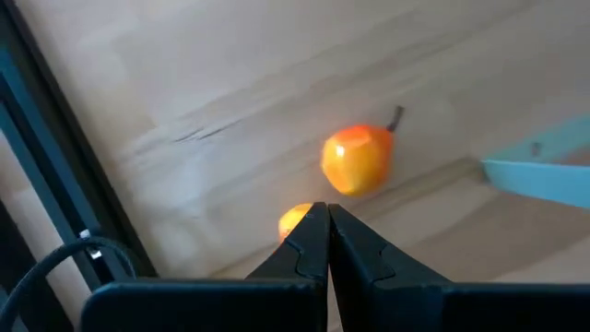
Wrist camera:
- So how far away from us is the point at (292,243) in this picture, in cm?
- Approximately 7.3 centimetres
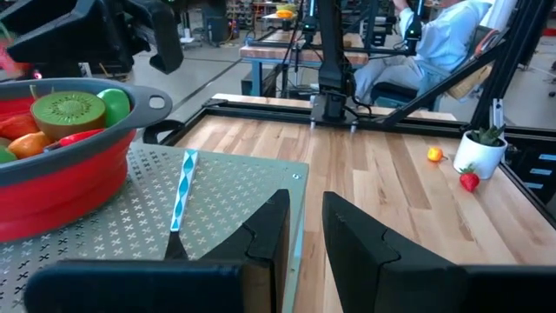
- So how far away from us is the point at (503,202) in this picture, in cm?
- Approximately 50.9 centimetres
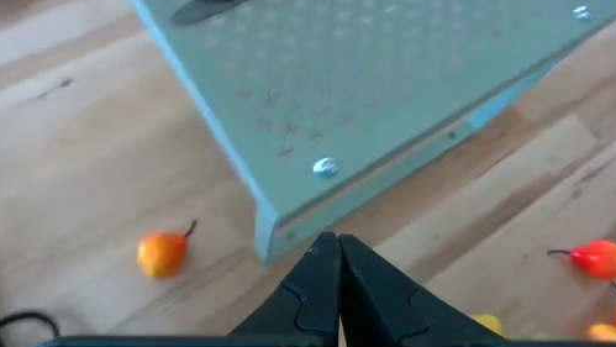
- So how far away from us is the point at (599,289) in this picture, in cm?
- Approximately 33.2 centimetres
